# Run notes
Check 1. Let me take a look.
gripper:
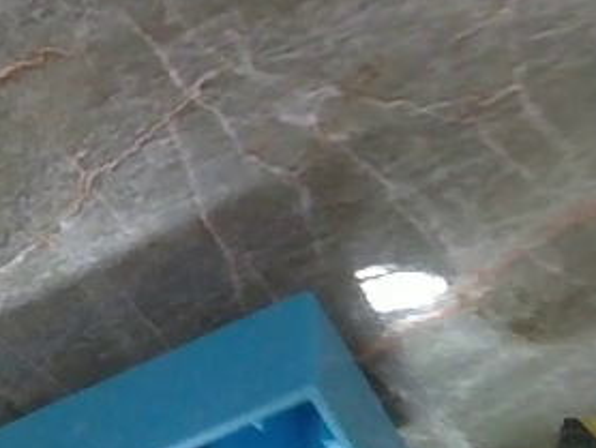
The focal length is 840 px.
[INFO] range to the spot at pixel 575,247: 107 mm
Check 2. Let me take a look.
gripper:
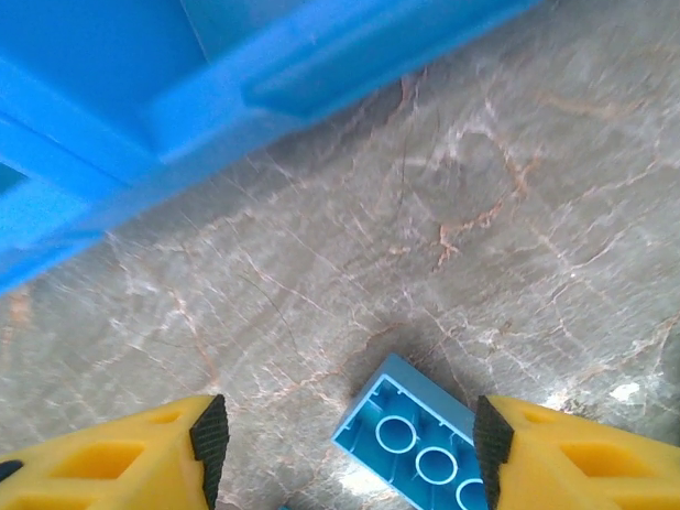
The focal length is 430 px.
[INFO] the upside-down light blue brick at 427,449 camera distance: 136 mm
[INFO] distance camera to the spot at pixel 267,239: 164 mm
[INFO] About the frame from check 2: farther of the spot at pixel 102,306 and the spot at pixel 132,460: the spot at pixel 102,306
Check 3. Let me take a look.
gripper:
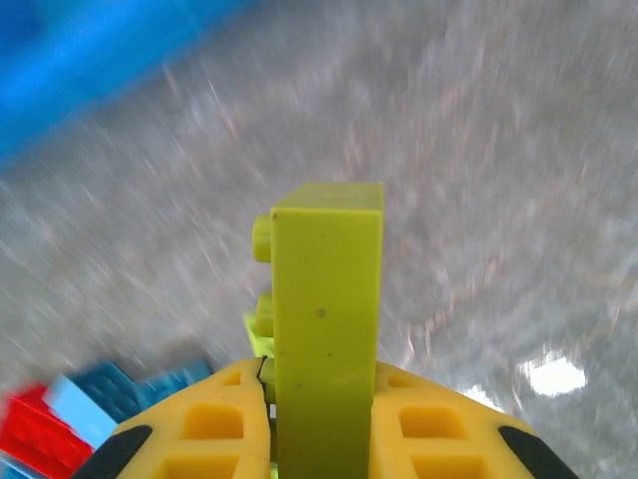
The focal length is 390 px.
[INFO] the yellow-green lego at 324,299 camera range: 66 mm
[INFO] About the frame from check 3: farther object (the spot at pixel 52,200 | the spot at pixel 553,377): the spot at pixel 52,200
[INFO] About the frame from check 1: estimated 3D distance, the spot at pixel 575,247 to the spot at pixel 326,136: 34 mm
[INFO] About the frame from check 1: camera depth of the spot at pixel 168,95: 98 mm
